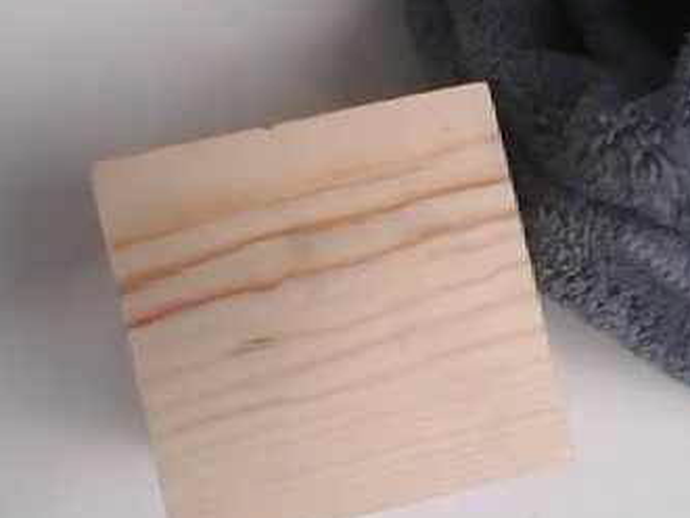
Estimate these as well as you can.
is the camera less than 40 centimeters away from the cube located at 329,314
Yes
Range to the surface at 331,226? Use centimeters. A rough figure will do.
About 19 centimeters.
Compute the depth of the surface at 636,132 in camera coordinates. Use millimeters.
I'd say 207 millimeters.
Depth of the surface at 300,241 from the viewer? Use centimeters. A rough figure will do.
19 centimeters, roughly.
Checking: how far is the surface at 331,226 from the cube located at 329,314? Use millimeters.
Straight line: 16 millimeters.
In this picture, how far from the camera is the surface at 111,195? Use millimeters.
Approximately 187 millimeters.
